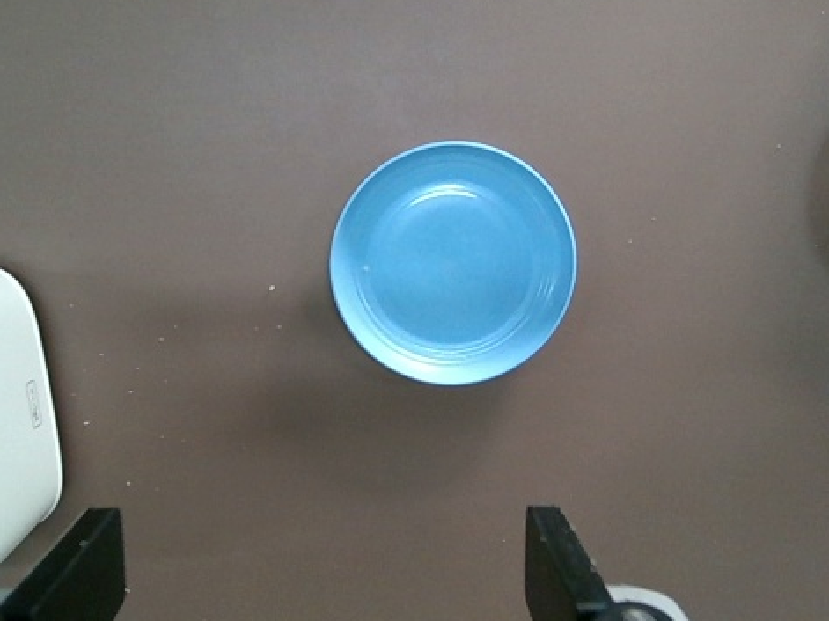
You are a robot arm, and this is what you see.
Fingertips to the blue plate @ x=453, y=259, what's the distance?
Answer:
41.6 centimeters
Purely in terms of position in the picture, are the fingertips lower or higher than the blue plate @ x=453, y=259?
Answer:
lower
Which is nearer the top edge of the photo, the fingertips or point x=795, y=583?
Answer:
the fingertips
